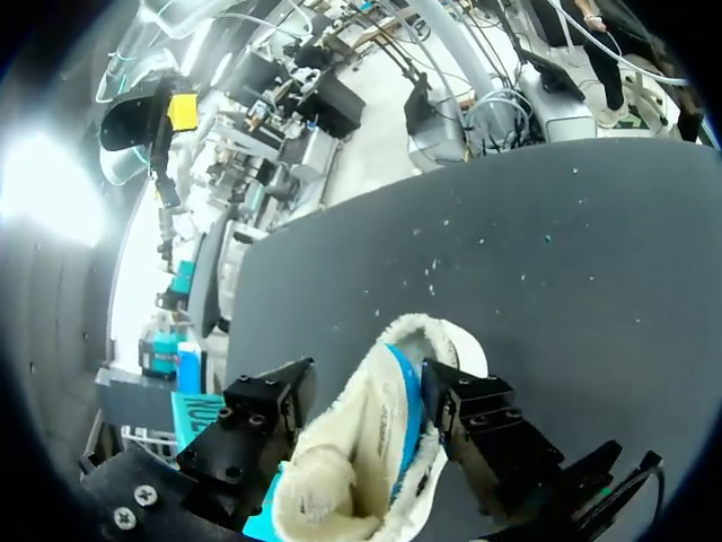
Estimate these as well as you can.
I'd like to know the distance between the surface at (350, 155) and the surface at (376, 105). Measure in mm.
589 millimeters
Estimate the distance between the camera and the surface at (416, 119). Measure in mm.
775 millimeters
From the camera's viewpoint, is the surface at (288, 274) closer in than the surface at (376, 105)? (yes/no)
yes
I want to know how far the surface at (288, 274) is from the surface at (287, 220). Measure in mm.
1814 millimeters
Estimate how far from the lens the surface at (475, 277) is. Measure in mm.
168 millimeters
